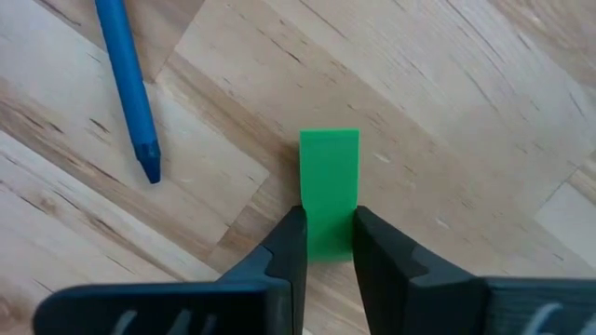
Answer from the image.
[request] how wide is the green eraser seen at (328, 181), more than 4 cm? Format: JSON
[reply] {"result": false}
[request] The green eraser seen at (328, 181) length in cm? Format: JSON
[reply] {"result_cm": 4.3}
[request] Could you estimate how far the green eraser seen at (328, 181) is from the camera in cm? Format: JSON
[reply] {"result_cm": 9.1}
